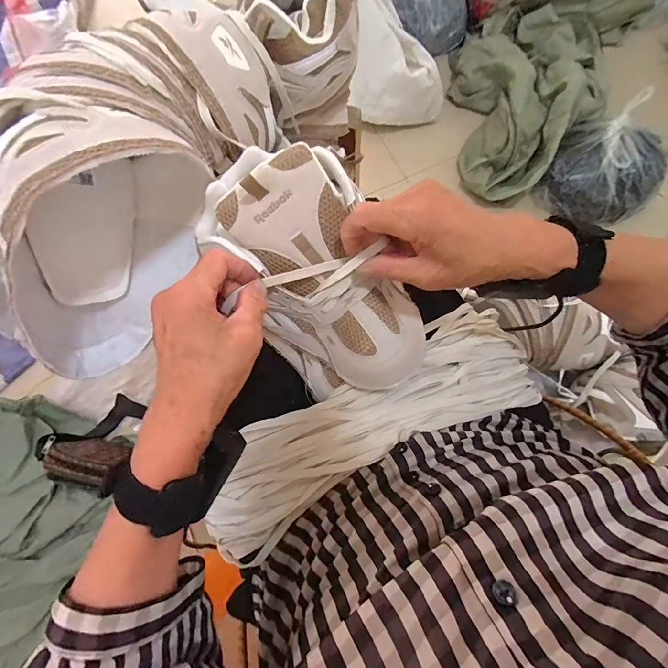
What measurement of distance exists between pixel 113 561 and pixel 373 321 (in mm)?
234

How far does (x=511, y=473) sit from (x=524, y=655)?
0.405 feet

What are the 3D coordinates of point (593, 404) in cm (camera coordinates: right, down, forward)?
(39.7, 10.7, 55.5)

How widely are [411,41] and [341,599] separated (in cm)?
111.6

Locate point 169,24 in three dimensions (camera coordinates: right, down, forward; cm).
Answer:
(-13.6, -25.6, 30.0)

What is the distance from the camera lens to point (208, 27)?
304mm

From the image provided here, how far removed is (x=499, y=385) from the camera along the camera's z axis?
369 mm

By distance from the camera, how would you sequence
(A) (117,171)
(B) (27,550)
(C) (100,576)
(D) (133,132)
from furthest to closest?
1. (B) (27,550)
2. (A) (117,171)
3. (D) (133,132)
4. (C) (100,576)

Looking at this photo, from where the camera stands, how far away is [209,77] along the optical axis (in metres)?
0.300

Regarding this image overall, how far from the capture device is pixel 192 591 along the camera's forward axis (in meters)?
0.255

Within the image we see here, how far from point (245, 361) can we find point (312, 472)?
0.490 feet

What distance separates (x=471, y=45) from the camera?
3.157 feet

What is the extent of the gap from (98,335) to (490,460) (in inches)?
15.17

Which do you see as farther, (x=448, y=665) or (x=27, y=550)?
(x=27, y=550)

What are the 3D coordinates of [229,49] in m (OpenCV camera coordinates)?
(-0.089, -0.243, 0.310)

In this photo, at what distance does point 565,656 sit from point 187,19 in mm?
487

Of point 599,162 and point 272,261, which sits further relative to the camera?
point 599,162

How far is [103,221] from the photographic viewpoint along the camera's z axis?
0.324 meters

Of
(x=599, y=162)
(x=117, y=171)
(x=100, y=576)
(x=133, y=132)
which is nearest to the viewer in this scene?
(x=100, y=576)

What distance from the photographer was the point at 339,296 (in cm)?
31.1

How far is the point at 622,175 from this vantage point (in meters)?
0.812

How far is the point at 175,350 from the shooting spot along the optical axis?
0.220 metres

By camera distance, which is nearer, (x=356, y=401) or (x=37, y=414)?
(x=356, y=401)
